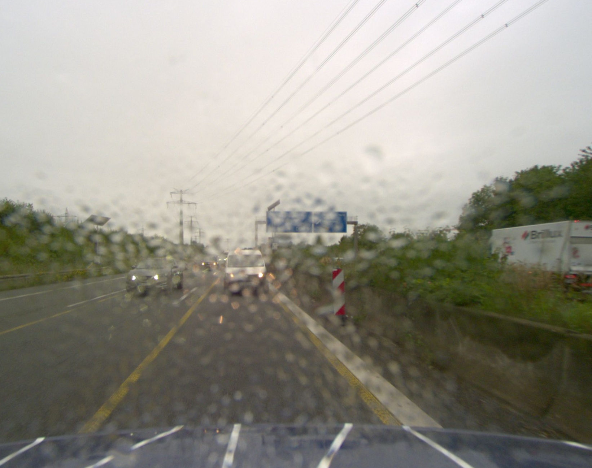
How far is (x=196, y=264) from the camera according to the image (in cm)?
4727

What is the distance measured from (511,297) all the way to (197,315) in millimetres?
7072

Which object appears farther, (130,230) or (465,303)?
(130,230)

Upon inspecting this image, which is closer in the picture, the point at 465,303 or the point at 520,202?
the point at 465,303

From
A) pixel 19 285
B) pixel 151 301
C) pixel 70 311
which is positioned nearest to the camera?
pixel 70 311

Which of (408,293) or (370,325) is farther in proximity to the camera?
(370,325)

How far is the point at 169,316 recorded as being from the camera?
880 cm

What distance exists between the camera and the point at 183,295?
13.2 metres

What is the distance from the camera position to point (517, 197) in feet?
140

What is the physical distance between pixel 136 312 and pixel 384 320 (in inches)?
282

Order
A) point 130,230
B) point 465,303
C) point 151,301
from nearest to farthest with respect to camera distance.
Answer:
point 465,303 → point 151,301 → point 130,230

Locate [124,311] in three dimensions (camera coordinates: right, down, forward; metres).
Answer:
(-5.44, 2.42, 9.43)

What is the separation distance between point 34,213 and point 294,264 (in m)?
32.0

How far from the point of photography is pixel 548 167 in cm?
4305

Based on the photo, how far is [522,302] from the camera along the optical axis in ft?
13.9

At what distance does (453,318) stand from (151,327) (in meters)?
6.12

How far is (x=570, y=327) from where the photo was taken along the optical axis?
3898 mm

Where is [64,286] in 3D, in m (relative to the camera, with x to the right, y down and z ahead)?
(-14.30, 3.17, 17.85)

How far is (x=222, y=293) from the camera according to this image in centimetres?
1410

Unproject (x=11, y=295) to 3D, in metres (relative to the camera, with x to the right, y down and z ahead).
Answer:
(-13.57, 2.88, 13.28)

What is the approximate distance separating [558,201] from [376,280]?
3766 centimetres

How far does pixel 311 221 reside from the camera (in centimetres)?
6758

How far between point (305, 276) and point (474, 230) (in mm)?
41769
